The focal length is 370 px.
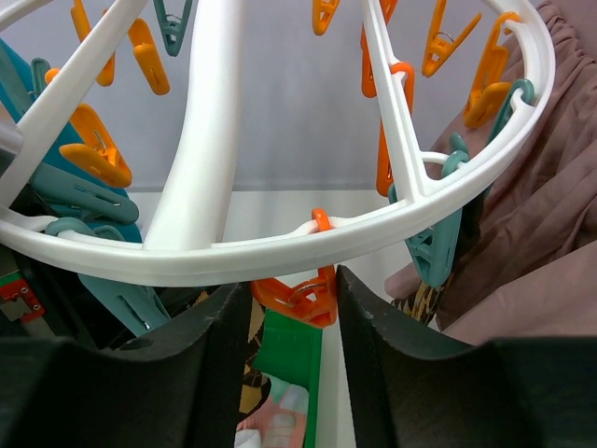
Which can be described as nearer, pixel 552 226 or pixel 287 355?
pixel 552 226

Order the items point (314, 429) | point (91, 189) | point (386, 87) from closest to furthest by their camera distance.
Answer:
point (386, 87) < point (91, 189) < point (314, 429)

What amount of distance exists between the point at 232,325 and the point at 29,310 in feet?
0.26

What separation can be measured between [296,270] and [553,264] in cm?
15.5

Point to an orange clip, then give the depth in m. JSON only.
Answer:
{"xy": [303, 294], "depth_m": 0.139}

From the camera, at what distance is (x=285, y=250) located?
0.10 meters

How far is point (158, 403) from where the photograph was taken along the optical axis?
0.05m

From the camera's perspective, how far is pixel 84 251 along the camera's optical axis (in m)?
0.11

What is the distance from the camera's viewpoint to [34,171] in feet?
0.50

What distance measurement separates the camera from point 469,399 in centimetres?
3.9

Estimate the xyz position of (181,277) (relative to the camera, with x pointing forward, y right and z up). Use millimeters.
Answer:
(104, -33, -15)

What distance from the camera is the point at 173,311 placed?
0.701 feet

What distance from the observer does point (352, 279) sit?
0.13 m

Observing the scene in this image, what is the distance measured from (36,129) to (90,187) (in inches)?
1.41

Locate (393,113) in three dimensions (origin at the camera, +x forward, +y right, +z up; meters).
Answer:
(0.137, 0.036, 0.042)

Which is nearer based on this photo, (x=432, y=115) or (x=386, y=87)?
(x=386, y=87)

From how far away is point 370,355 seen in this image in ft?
0.24

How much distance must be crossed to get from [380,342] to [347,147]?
2.206ft
